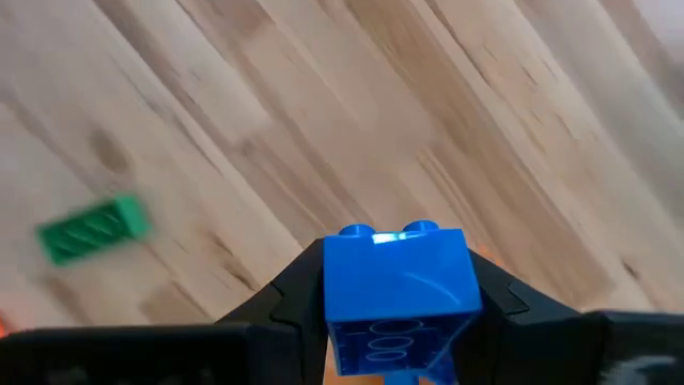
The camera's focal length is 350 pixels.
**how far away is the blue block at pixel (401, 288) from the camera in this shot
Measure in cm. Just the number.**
7.1

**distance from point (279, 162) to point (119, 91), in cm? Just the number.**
12.6

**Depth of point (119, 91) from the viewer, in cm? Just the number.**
24.7

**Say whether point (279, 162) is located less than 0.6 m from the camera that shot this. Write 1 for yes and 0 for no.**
1

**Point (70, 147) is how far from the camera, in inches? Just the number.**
9.9

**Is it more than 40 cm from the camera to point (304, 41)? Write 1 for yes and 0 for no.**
0

